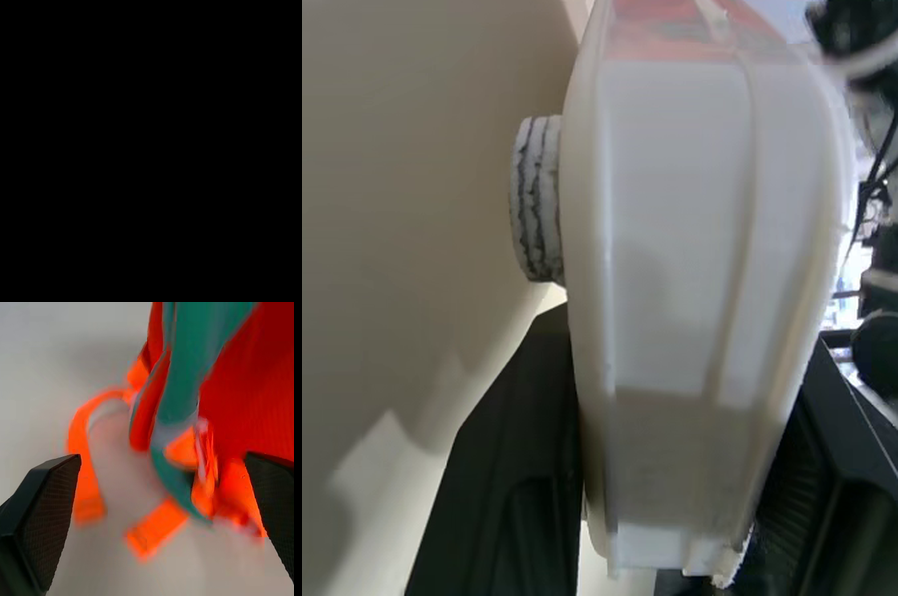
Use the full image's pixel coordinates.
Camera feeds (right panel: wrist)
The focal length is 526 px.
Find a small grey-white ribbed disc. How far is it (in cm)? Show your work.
Position in the image: (540, 198)
Opposite edges: (535, 118), (537, 282)
Size in pixels = sqrt((537 - 535)^2 + (282 - 118)^2) = 164 px
Physical size ≈ 2.0 cm
Depth = focal length * physical size / size in pixels = 526 * 2.0 / 164 = 6.4 cm
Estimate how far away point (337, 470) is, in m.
0.079
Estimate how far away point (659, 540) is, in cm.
7.4
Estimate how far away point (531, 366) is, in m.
0.068
